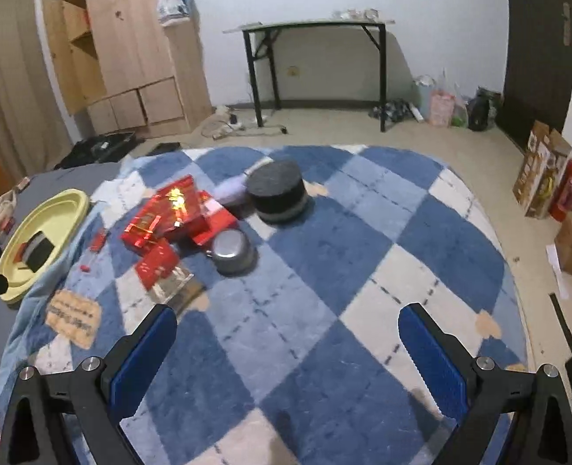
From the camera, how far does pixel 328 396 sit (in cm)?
21.1

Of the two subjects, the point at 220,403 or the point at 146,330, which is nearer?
the point at 146,330

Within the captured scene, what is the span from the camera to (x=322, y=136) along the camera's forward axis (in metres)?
1.697

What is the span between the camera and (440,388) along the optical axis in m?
0.071

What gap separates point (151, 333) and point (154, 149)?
2.038 metres

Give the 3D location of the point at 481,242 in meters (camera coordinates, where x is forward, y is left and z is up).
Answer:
(0.288, -0.247, -0.012)

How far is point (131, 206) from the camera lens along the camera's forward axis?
47.9 centimetres

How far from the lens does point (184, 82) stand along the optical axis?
183.1cm

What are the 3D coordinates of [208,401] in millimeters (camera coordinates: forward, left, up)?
(222, 73, -161)

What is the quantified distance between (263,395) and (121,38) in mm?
2421

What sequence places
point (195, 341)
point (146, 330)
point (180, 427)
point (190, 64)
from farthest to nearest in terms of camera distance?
point (190, 64) > point (195, 341) > point (180, 427) > point (146, 330)

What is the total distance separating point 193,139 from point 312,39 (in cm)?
117.9

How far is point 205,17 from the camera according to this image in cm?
169.5

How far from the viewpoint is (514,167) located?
1.287 metres

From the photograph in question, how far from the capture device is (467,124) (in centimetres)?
164.0

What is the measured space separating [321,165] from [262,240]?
0.176m

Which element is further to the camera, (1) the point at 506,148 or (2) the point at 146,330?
(1) the point at 506,148

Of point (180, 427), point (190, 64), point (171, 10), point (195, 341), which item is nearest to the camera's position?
point (180, 427)

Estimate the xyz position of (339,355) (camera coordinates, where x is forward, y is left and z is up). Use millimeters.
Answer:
(236, -50, -113)

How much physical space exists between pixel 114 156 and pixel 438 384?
89.45 inches

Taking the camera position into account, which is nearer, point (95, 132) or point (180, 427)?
point (180, 427)

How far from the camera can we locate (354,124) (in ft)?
5.909

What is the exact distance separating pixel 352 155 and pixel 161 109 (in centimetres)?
201.7
